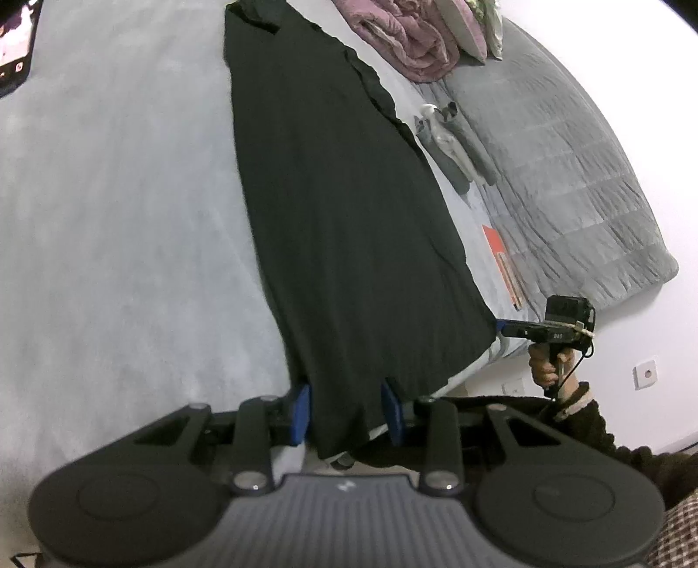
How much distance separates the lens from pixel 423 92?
1.09 metres

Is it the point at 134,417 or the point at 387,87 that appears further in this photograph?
the point at 387,87

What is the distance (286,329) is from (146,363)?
71mm

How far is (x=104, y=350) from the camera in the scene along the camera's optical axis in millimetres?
83

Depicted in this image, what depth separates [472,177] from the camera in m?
0.71

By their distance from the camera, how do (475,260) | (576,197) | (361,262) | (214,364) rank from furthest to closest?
(576,197), (475,260), (361,262), (214,364)

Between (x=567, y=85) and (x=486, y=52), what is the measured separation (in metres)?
0.36

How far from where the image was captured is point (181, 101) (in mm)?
141

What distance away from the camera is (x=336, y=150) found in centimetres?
27.1

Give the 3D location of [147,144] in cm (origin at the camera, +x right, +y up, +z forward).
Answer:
(-9.2, 7.6, 11.7)

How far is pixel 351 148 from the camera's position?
30.1cm

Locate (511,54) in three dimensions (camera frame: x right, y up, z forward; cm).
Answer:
(71.4, 109.9, 95.6)

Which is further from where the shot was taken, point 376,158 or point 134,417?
point 376,158

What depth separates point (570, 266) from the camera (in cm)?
85.9

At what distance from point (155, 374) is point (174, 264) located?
4.4 centimetres

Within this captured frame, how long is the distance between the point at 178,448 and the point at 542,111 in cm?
139.6

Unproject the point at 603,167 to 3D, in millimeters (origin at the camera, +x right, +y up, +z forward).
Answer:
(920, 506, 814)

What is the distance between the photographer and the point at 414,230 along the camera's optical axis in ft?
1.15

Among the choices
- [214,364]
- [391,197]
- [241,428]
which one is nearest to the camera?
[241,428]

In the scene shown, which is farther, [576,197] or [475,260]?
[576,197]

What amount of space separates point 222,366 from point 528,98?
1.39 meters

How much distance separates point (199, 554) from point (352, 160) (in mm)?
312

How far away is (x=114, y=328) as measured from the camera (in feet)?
0.29
